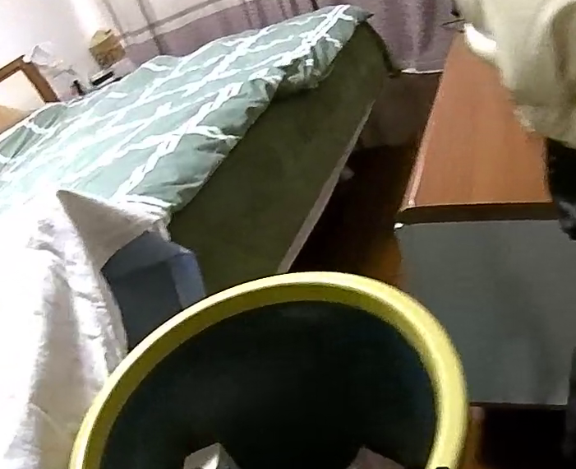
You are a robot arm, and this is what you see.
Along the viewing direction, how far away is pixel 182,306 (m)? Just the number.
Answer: 0.656
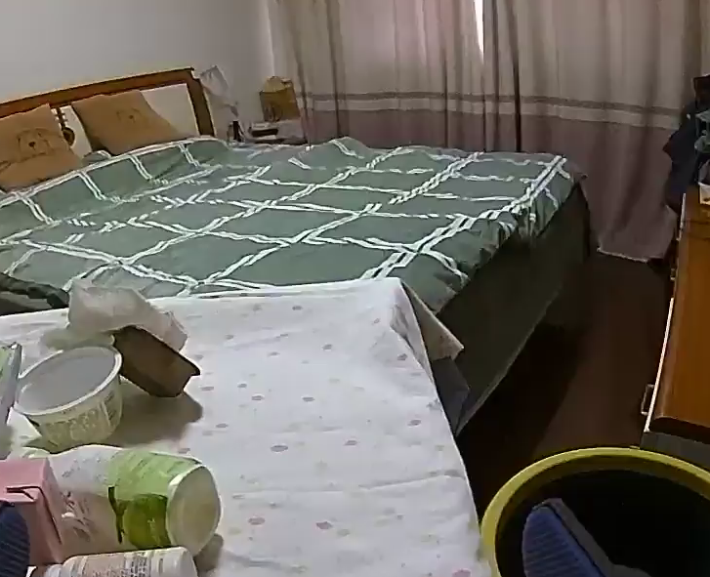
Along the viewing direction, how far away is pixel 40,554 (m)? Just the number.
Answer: 0.257
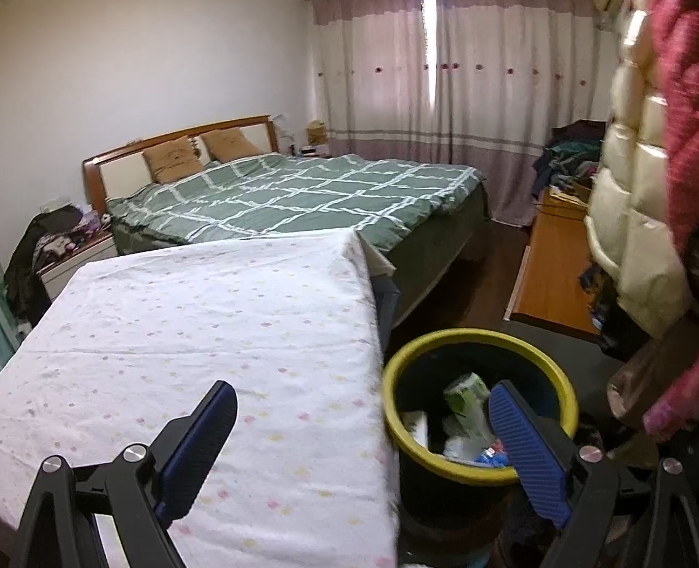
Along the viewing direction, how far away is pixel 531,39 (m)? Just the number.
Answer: 1.946
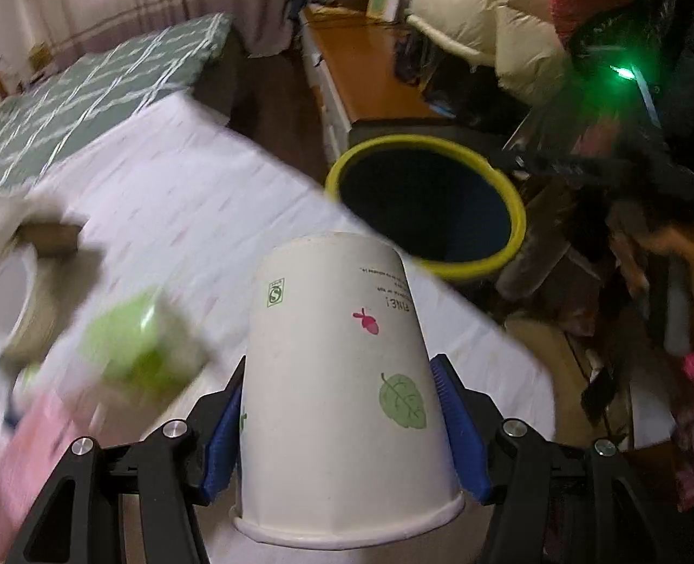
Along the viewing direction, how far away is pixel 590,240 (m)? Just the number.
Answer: 0.447
